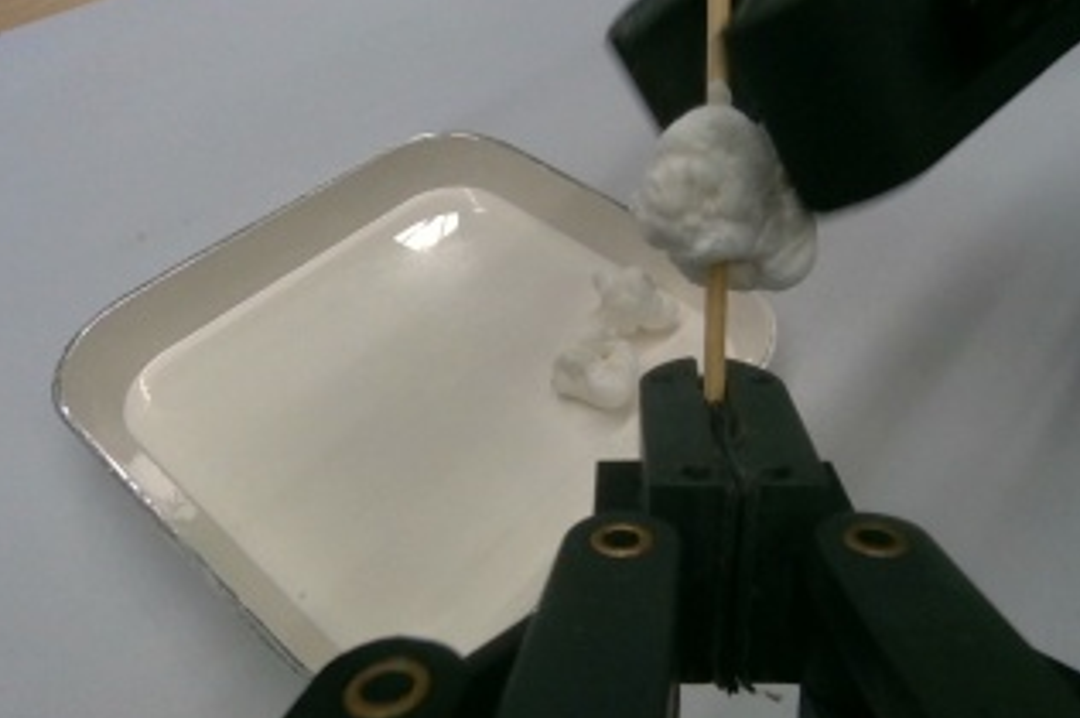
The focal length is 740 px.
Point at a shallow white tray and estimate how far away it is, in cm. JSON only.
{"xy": [305, 391], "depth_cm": 20.8}
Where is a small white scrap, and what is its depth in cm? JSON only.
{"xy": [596, 367], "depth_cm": 19.9}
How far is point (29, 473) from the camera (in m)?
0.191
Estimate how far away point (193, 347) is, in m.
0.216
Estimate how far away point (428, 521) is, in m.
0.184
